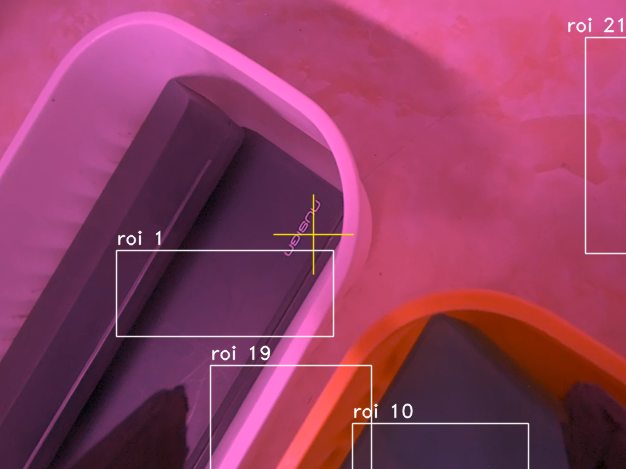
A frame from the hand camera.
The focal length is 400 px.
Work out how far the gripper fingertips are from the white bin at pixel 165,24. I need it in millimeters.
Around 166 mm to the white bin at pixel 165,24.
